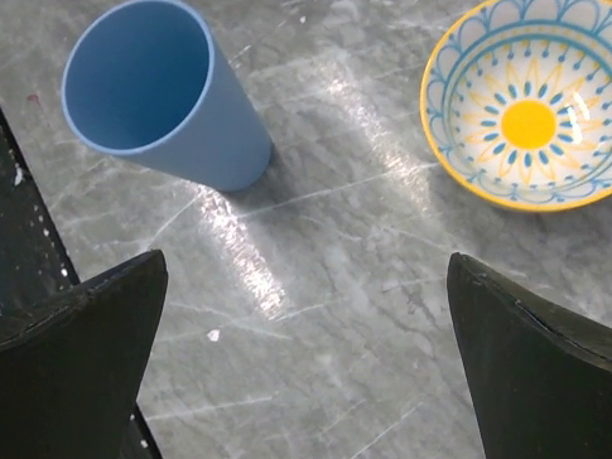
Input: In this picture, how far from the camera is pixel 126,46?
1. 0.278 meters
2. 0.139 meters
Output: 1.
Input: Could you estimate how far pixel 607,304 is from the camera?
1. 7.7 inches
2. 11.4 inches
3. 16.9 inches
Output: 2.
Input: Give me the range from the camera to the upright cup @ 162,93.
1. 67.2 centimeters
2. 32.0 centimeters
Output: 2.
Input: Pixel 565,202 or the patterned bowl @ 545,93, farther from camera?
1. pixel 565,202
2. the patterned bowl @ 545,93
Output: 2.
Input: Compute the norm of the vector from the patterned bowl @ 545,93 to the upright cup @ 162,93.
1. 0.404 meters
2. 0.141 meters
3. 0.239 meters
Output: 3.
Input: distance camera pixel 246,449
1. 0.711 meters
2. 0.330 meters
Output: 2.
